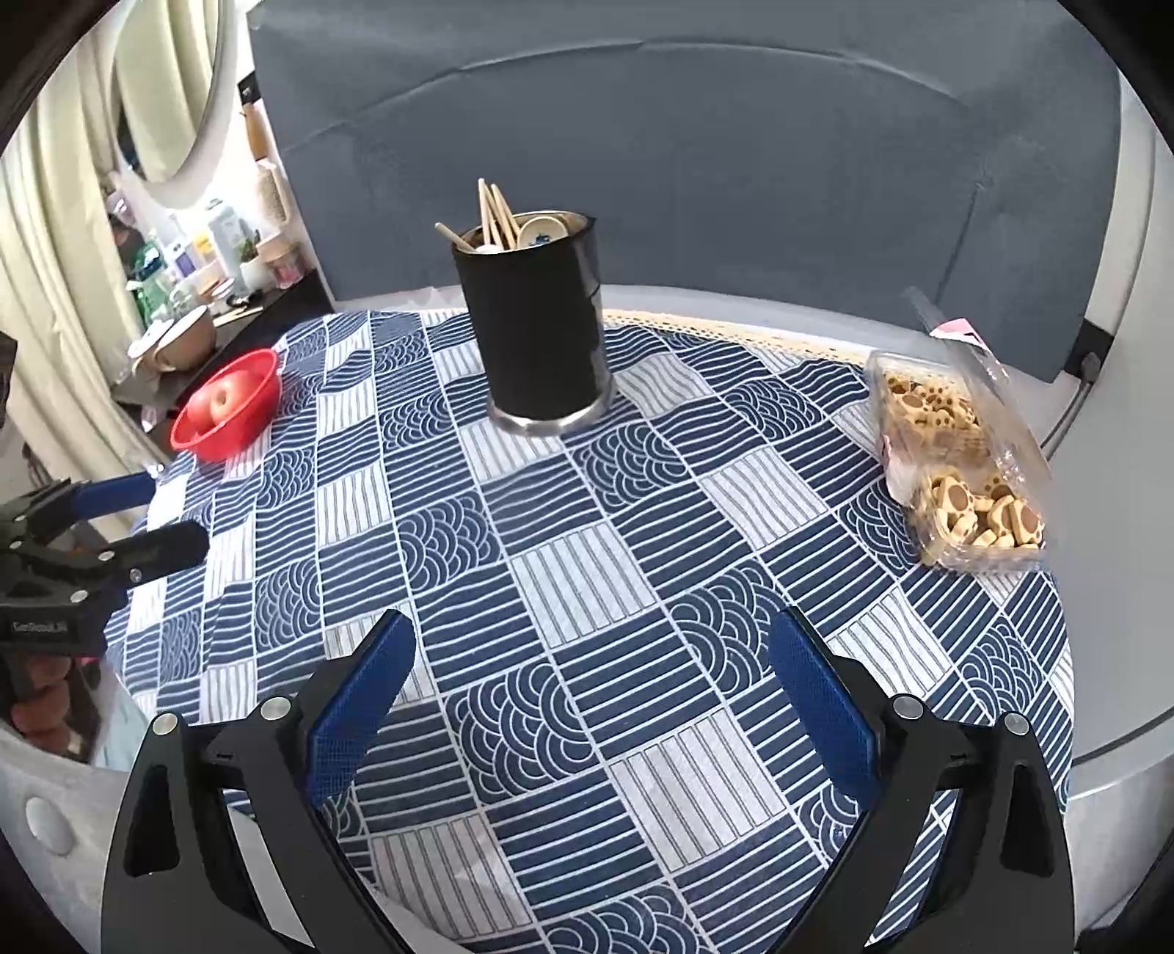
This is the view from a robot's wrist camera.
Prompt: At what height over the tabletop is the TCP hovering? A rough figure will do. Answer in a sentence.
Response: The tool tip's height over the tabletop is 5 in.

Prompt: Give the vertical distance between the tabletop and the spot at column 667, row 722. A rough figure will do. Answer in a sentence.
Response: Relative to the tabletop, the height of the spot at column 667, row 722 is 0 in.

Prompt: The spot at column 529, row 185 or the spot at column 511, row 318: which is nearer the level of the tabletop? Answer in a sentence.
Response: The one that's lower is the spot at column 511, row 318.

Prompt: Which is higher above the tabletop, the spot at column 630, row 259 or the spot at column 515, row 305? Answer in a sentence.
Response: The one that's higher is the spot at column 515, row 305.

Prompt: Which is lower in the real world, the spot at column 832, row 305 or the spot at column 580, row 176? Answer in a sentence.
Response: Of the spot at column 832, row 305 and the spot at column 580, row 176, the spot at column 832, row 305 is lower.

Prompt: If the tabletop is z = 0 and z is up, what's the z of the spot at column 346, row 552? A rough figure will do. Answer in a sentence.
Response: Measured up from the tabletop, the spot at column 346, row 552 is at 0 in.

